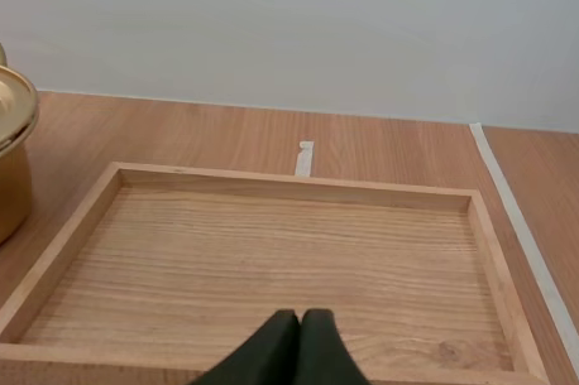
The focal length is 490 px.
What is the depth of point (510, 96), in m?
0.484
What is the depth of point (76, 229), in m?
0.285
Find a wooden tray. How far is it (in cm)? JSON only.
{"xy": [173, 260], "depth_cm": 29.4}
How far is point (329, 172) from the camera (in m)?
0.402
